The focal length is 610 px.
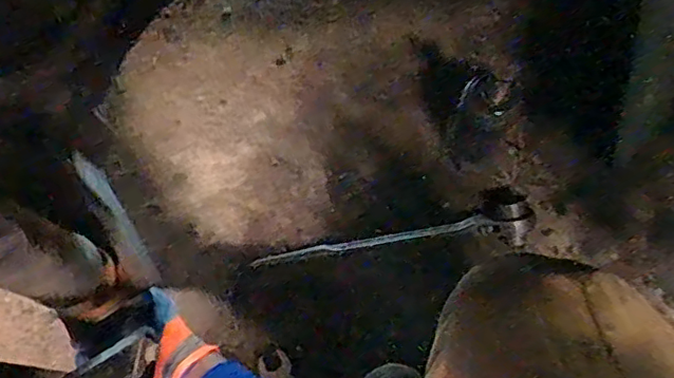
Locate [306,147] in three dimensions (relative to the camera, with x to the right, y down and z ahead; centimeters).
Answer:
(-4.2, -5.8, 85.9)

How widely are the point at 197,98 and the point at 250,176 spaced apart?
13.8cm

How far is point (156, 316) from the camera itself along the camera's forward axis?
58.1cm

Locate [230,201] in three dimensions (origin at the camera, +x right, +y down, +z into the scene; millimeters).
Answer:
(-146, 17, 844)

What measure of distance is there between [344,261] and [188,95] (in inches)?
12.72

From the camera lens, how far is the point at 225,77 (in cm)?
88.3

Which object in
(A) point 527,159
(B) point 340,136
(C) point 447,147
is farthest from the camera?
(B) point 340,136

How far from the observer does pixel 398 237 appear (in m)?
0.793

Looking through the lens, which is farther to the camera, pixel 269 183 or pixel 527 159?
pixel 269 183

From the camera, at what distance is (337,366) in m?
0.783

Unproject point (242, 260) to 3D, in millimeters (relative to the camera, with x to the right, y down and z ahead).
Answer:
(-127, 96, 826)

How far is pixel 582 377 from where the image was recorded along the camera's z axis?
35.4 cm

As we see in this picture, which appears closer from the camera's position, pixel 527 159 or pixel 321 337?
pixel 527 159

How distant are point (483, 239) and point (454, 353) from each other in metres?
0.396

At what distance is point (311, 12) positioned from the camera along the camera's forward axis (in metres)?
0.890

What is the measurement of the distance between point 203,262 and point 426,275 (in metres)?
0.296

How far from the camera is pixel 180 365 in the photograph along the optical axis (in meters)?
0.574

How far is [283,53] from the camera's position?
0.892 metres

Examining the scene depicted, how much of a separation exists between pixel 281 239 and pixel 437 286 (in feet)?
0.708

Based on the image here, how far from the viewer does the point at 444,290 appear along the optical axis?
0.766 meters

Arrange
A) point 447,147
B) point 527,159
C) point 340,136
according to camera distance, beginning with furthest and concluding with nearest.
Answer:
1. point 340,136
2. point 447,147
3. point 527,159

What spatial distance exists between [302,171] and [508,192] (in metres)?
0.277

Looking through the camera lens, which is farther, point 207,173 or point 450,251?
point 207,173
